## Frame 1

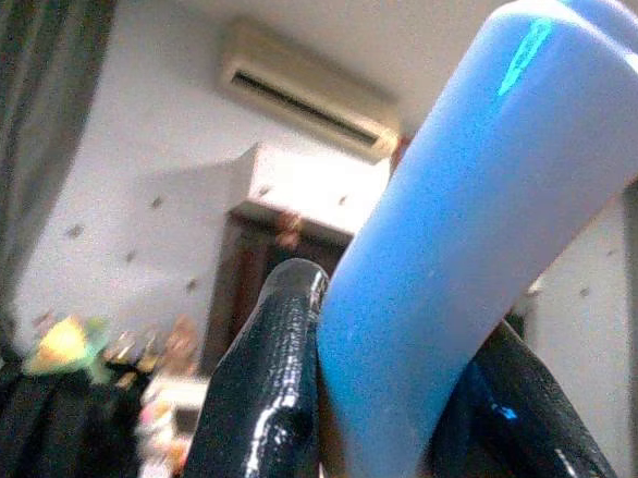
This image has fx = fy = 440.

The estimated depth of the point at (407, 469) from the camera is 6.9 centimetres.
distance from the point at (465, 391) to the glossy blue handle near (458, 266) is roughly 1.7 centimetres
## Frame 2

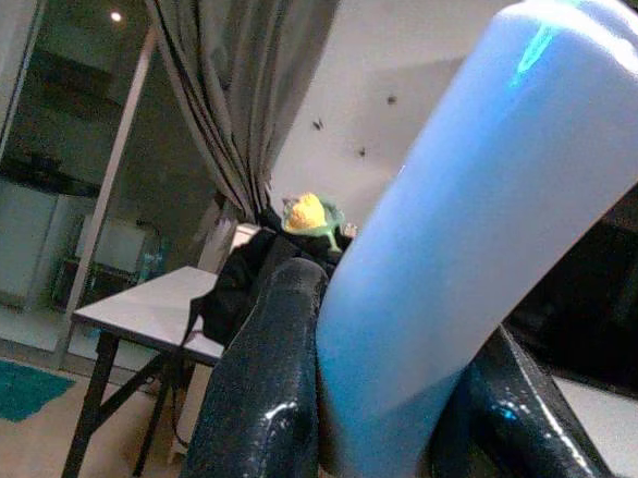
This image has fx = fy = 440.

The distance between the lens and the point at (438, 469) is 6.7 centimetres.
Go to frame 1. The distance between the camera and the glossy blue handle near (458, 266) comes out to 5.9 centimetres.
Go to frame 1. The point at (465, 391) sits 6.0 centimetres from the camera.
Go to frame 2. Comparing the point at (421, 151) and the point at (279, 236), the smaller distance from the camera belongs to the point at (421, 151).
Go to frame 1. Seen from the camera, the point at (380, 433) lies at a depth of 6.7 centimetres.
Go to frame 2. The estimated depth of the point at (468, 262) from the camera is 5.7 centimetres.
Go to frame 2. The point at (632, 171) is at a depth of 6.0 centimetres.
